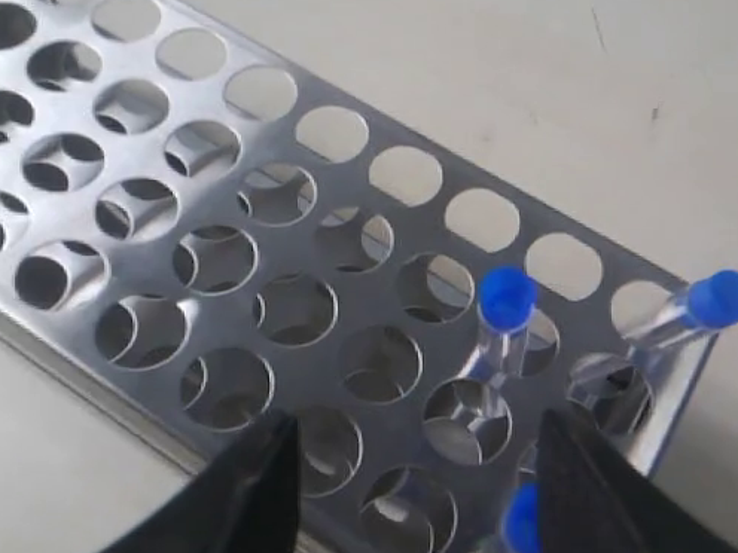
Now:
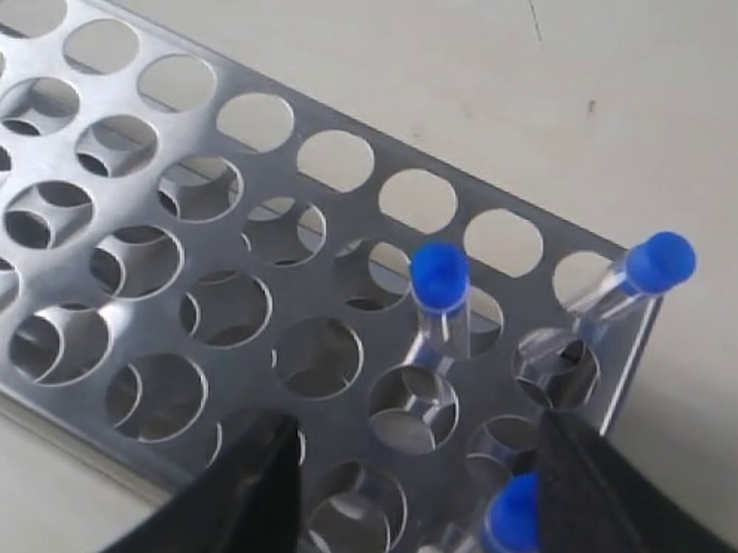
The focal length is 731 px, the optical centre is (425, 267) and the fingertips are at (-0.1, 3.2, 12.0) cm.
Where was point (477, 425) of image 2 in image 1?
[528, 442]
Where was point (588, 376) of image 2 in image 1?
[636, 402]
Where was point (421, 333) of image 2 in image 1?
[479, 348]
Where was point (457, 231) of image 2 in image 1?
[519, 251]
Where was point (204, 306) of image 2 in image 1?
[269, 305]
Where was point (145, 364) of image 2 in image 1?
[215, 356]
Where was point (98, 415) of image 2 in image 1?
[173, 401]
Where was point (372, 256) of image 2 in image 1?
[431, 267]
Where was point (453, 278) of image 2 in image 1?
[519, 302]
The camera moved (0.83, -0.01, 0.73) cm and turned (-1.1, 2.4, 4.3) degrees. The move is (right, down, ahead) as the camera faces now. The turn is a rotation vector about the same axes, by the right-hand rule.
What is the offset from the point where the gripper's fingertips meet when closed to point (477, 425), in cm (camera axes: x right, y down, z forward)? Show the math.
In image 1: (528, 442)
Lens distortion: small
Corrected for the turn = (528, 442) rotated by (1.1, -2.4, -4.3) degrees = (509, 419)
Disparity in x = 509 − 477 = 32 px
Pixels from centre = 509 − 425 = 84 px
Depth = (focal length × move right − pixels from centre × move ahead) ÷ disparity = (731 × 0.83 − 84 × 0.73) ÷ 32 = (606.73 − 61.32) ÷ 32 = 545.41 ÷ 32 = 17.0 cm
Right of the camera = (x − centre x) × depth ÷ focal length = (477 − 425) × 17.0 ÷ 731 = 1.2 cm
Down from the camera = (y − centre y) × depth ÷ focal length = (425 − 267) × 17.0 ÷ 731 = 3.7 cm
Offset = (right, down, depth) − fingertips = (1.2, 3.7, 17.0) − (-0.1, 3.2, 12.0) = (1.3, 0.5, 5.0) cm
Would the fingertips close on that exact spot? no
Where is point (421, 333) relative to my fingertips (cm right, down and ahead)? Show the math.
In image 1: (479, 348)
Lens distortion: small
Corrected for the turn = (479, 348) rotated by (1.1, -2.4, -4.3) degrees = (454, 331)
Disparity in x = 454 − 421 = 33 px
Pixels from centre = 454 − 425 = 29 px
Depth = (focal length × move right − pixels from centre × move ahead) ÷ disparity = (731 × 0.83 − 29 × 0.73) ÷ 33 = (606.73 − 21.17) ÷ 33 = 585.56 ÷ 33 = 17.7 cm
Right of the camera = (x − centre x) × depth ÷ focal length = (421 − 425) × 17.7 ÷ 731 = -0.1 cm
Down from the camera = (y − centre y) × depth ÷ focal length = (333 − 267) × 17.7 ÷ 731 = 1.6 cm
Offset = (right, down, depth) − fingertips = (-0.1, 1.6, 17.7) − (-0.1, 3.2, 12.0) = (0.0, -1.6, 5.7) cm
Would the fingertips close on that exact spot? no
